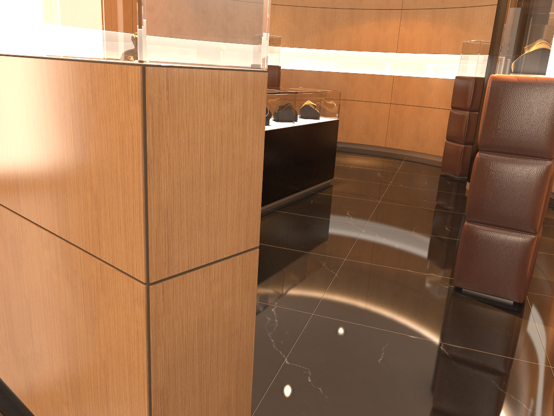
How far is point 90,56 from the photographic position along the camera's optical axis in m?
1.16

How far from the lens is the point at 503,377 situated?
97.3 inches

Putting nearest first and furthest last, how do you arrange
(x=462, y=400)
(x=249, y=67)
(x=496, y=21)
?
(x=249, y=67)
(x=462, y=400)
(x=496, y=21)

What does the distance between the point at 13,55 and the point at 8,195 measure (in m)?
0.48

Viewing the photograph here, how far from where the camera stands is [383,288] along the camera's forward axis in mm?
3414

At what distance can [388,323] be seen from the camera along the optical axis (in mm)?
2942

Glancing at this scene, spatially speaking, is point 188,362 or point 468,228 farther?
point 468,228

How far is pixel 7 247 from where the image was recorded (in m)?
1.74

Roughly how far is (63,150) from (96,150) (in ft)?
0.58

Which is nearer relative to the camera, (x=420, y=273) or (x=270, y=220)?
(x=420, y=273)

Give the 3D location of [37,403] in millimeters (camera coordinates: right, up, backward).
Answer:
(-915, -746, -1830)

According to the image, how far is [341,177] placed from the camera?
6889mm

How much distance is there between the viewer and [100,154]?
120 cm

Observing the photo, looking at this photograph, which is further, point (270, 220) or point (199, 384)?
point (270, 220)

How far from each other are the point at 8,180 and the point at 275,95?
350cm

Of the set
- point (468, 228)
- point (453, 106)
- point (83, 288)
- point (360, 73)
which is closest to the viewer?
point (83, 288)

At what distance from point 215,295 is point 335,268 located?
8.02 feet

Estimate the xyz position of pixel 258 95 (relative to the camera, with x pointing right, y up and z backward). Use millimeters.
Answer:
(-51, 306, -1310)

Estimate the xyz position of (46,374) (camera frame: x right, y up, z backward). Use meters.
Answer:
(-0.82, -0.59, -1.71)

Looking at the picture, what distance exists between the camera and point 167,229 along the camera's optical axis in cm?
117

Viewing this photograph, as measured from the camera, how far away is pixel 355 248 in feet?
13.6

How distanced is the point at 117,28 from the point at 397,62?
856cm

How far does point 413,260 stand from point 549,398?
1.73 m
